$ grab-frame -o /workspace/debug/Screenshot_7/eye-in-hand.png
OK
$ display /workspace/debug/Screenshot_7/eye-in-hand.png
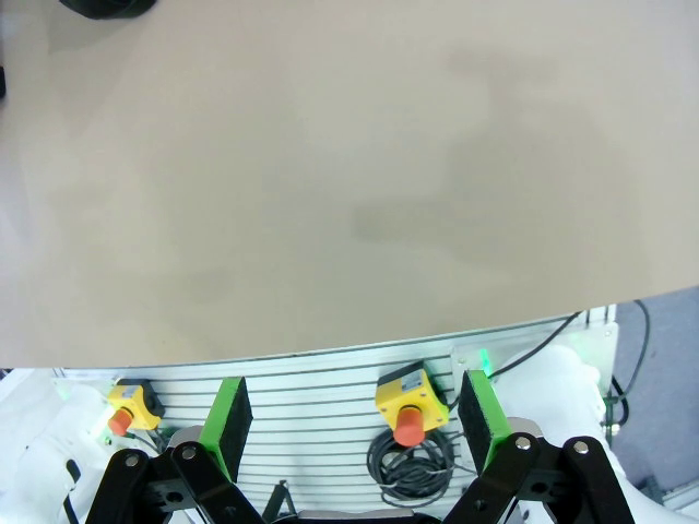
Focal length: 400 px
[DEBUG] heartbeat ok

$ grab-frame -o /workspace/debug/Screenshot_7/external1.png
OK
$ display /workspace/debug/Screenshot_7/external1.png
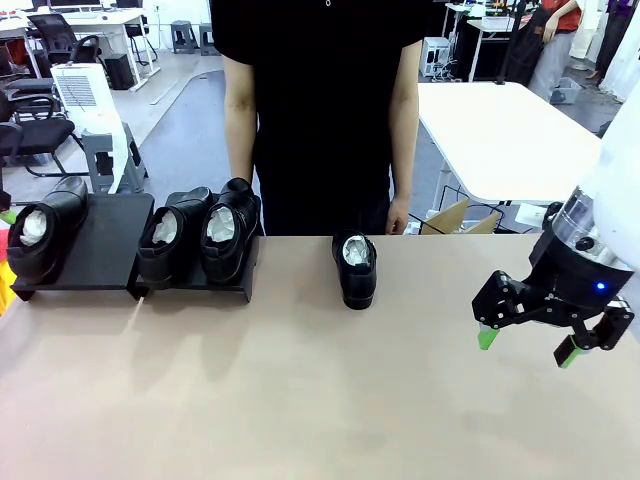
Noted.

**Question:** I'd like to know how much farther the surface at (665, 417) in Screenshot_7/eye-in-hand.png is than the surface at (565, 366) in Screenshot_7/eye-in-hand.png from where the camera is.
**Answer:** 96 centimeters

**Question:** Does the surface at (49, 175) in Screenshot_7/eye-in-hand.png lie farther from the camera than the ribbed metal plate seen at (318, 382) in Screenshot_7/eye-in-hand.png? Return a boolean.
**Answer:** false

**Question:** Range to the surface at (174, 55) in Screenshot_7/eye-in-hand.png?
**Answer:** 27 centimeters

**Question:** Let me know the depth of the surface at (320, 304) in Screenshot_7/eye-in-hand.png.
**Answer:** 35 centimeters

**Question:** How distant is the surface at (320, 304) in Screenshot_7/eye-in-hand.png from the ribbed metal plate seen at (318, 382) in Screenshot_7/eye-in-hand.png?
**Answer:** 26 centimeters

